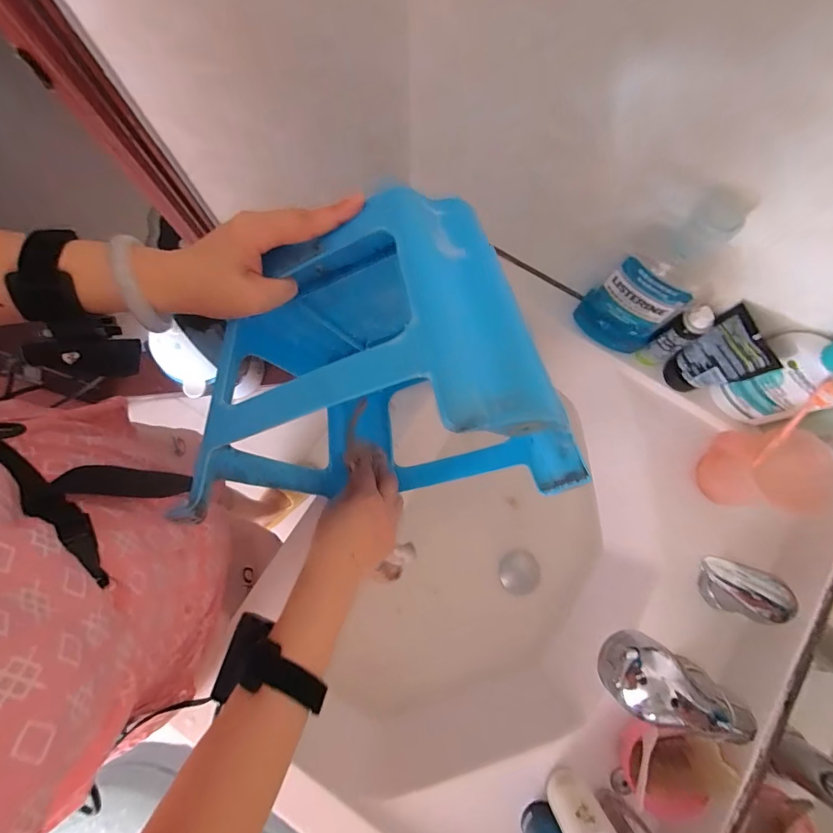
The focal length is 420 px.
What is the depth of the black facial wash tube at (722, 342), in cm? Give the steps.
Edge pixels: (664, 382), (757, 325)
Physical span ~ 12.2 cm
Span in pixels = sqrt((757 - 664)**2 + (382 - 325)**2) = 109 px
Depth = focal length * physical span / span in pixels = 420 * 12.2 / 109 = 47.0 cm
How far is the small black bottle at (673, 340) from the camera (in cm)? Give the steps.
Edge pixels: (639, 363), (711, 308)
Physical span ~ 10.4 cm
Span in pixels = sqrt((711 - 639)**2 + (363 - 308)**2) = 91 px
Depth = focal length * physical span / span in pixels = 420 * 10.4 / 91 = 48.0 cm
